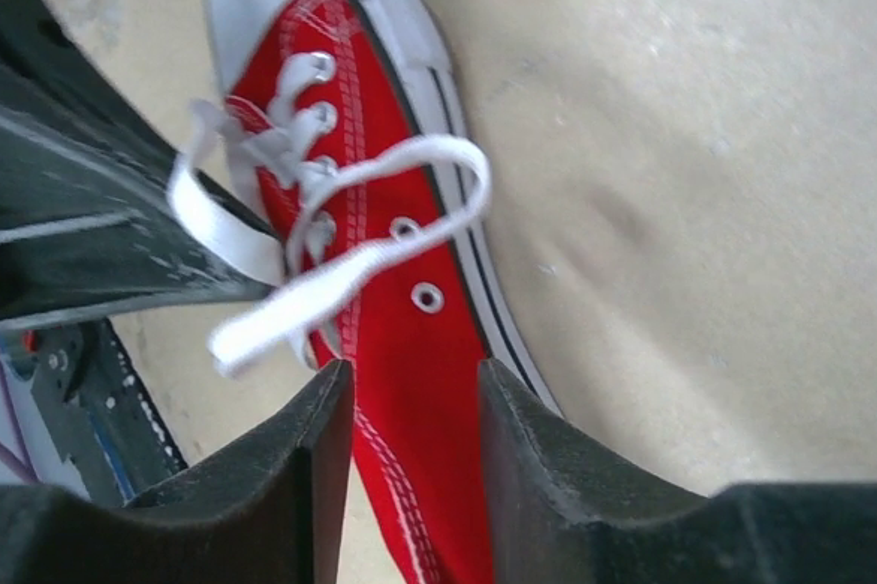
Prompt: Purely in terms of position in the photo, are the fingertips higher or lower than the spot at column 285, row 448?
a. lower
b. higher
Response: b. higher

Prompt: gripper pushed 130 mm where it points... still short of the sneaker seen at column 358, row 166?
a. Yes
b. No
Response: b. No

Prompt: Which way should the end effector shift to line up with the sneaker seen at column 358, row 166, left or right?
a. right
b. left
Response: b. left

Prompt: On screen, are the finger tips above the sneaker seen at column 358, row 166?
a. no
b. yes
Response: a. no

